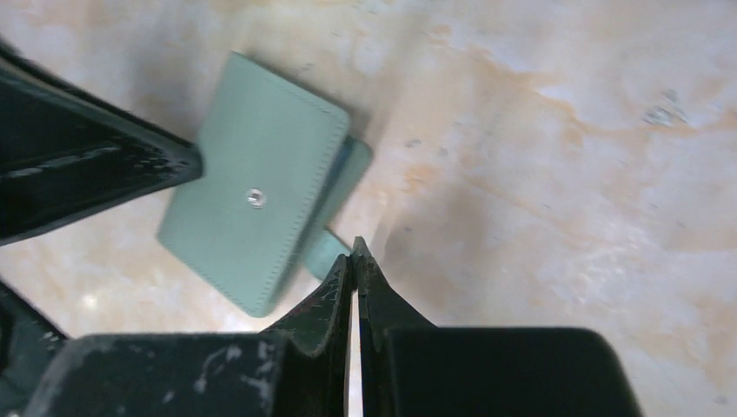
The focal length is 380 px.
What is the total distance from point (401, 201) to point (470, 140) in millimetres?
38

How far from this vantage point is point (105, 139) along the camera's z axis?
154mm

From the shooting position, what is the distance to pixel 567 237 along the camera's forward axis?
14.1 centimetres

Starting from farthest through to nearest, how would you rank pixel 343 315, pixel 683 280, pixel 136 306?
pixel 136 306, pixel 683 280, pixel 343 315

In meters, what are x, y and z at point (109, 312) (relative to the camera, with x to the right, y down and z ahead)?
(-0.168, 0.066, 0.241)

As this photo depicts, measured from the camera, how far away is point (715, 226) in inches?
4.91

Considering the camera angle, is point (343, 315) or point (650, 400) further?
point (650, 400)

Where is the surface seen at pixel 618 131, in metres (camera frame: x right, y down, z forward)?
(0.088, -0.028, 0.131)

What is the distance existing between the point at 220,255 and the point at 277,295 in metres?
0.03

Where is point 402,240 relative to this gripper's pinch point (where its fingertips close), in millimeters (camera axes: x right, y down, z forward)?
(19, -8, 15)

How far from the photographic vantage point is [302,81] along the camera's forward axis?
0.565 feet

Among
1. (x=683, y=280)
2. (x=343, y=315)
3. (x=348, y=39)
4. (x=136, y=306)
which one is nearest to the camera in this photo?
(x=343, y=315)

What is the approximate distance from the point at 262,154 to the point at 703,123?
164mm

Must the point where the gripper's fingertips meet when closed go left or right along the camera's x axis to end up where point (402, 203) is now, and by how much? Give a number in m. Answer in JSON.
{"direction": "right", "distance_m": 0.019}

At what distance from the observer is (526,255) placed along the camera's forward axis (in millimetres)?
147

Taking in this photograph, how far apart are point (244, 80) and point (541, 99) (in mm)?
123

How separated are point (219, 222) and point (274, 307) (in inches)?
1.94

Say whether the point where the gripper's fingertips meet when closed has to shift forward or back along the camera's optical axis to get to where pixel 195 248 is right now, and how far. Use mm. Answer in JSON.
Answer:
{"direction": "forward", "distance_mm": 40}

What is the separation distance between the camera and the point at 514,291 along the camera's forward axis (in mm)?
150

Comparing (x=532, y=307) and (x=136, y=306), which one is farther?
(x=136, y=306)

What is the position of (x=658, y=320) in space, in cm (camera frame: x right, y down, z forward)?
(10.4, 3.9, 13.4)

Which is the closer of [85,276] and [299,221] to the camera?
[299,221]

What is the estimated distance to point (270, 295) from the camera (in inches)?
6.96

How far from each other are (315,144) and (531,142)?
0.278 ft

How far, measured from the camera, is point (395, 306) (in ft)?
0.30

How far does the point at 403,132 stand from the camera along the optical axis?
6.23 inches

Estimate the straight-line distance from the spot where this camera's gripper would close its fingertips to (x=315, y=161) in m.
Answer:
0.05
